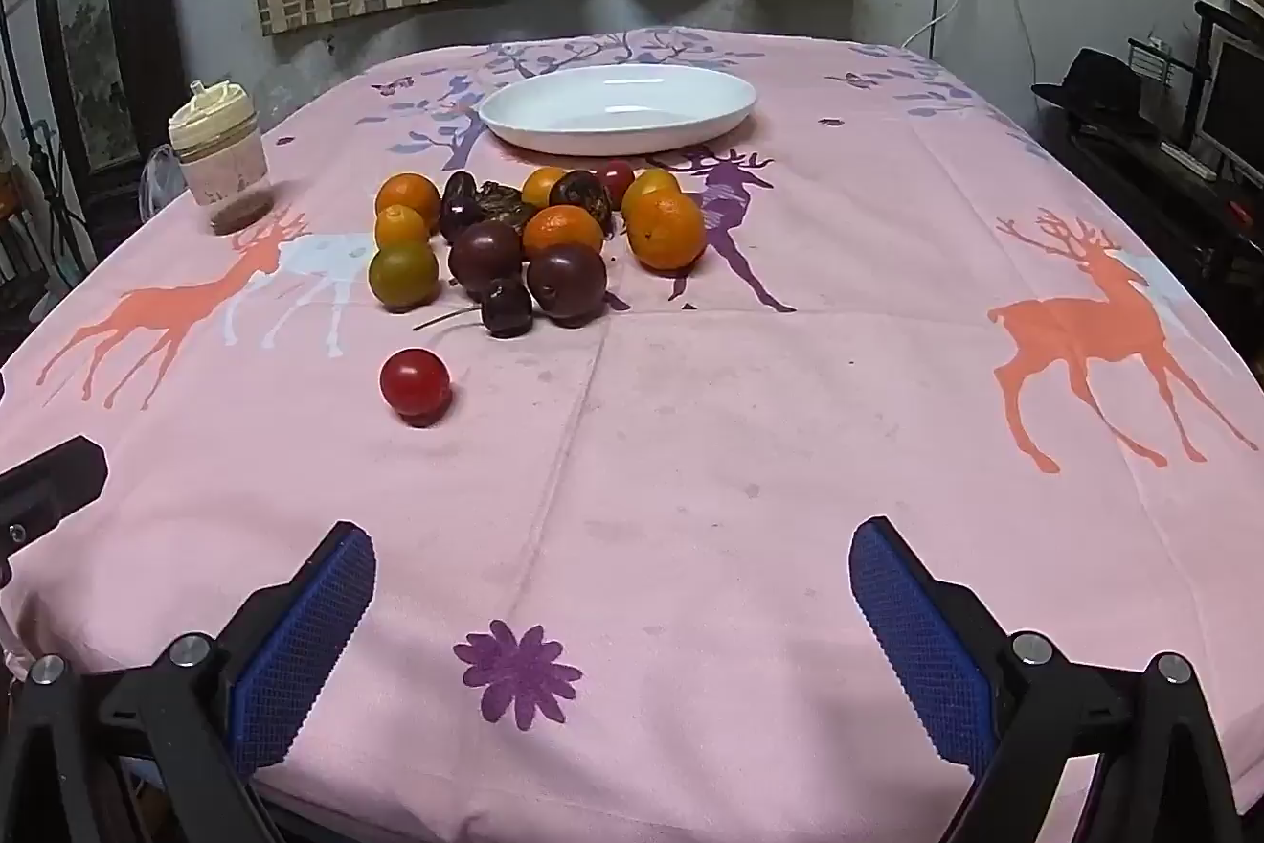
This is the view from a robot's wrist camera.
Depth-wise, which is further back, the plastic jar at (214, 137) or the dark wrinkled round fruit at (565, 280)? The plastic jar is further.
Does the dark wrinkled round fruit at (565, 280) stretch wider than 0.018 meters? Yes
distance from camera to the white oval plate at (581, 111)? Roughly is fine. Its depth is about 56 centimeters.
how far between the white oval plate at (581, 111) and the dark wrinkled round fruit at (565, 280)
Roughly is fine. ~35 centimeters
